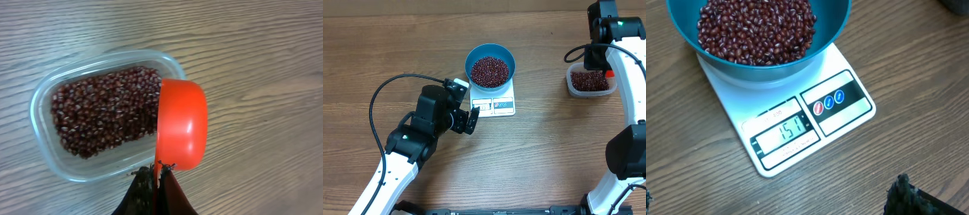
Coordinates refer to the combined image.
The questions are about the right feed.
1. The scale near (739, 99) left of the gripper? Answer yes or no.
Yes.
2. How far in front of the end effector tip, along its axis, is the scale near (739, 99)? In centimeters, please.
17.6
